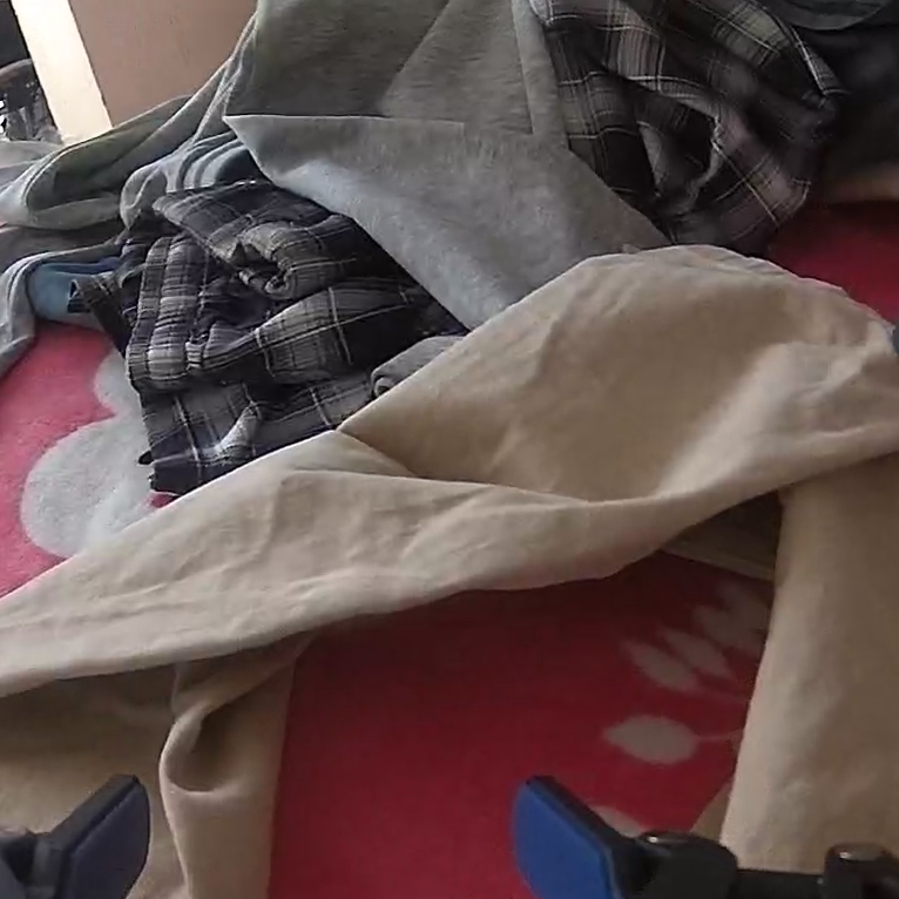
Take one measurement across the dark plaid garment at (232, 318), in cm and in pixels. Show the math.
Physical span ≈ 12.0 cm
Edge pixels: (128, 364), (384, 252)
Apparent span = √((384 − 128)² + (364 − 252)²) = 279 px
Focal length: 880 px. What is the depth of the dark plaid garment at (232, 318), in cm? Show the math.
Depth = focal length × physical span ÷ apparent span = 880 × 12.0 ÷ 279 = 37.8 cm
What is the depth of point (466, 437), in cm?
25.5
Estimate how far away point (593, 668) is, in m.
0.228
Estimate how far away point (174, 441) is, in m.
0.360
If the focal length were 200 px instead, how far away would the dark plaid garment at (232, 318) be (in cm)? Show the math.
Depth = focal length × physical span ÷ apparent span = 200 × 12.0 ÷ 279 = 8.6 cm
